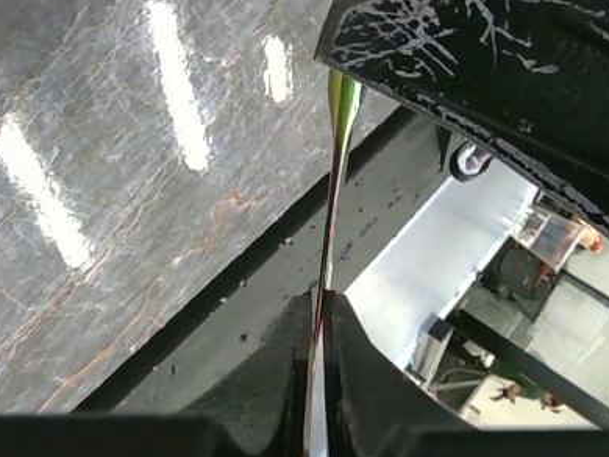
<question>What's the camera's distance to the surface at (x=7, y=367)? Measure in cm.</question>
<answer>18.7</answer>
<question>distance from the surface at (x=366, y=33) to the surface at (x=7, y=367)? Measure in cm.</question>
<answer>15.4</answer>
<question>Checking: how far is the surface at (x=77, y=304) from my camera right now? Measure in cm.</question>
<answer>19.7</answer>
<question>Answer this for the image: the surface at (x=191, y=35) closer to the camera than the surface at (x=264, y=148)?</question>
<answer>Yes</answer>
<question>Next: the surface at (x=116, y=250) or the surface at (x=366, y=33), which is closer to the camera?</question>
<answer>surface at (x=366, y=33)</answer>
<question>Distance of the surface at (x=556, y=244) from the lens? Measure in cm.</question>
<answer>95.8</answer>
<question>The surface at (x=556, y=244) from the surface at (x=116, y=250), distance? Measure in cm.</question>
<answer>89.0</answer>
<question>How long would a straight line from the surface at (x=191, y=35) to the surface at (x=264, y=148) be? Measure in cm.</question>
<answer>7.1</answer>
